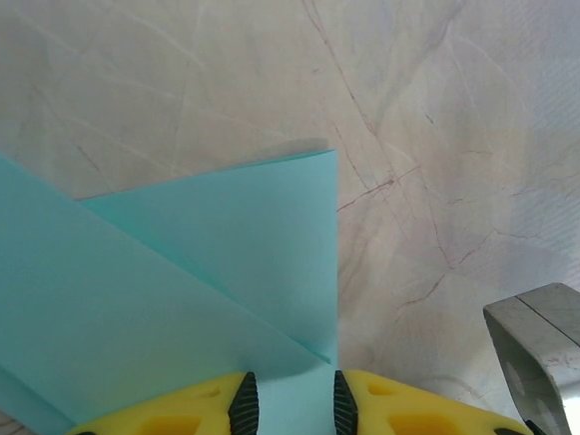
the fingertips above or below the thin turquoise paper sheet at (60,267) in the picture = below
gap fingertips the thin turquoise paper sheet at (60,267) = 6 cm
